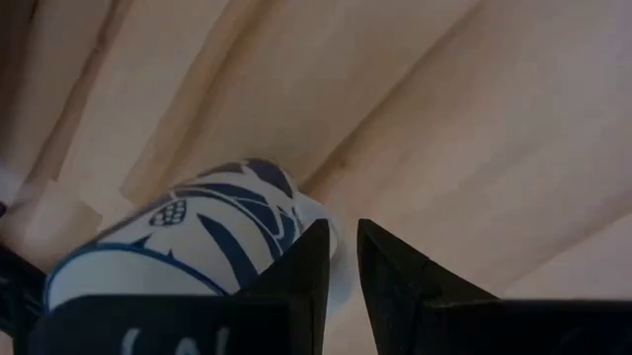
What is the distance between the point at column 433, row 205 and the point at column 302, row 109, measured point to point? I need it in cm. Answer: That's roughly 9.3 cm.
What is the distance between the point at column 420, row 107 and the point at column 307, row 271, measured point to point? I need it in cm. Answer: That's roughly 12.5 cm.
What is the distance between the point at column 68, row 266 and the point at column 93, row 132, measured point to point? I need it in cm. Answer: That's roughly 13.8 cm.
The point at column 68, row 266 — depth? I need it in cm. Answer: Somewhere near 10.1 cm.
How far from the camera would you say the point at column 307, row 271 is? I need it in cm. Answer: I'd say 6.9 cm.
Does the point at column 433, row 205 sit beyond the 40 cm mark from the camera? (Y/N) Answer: N
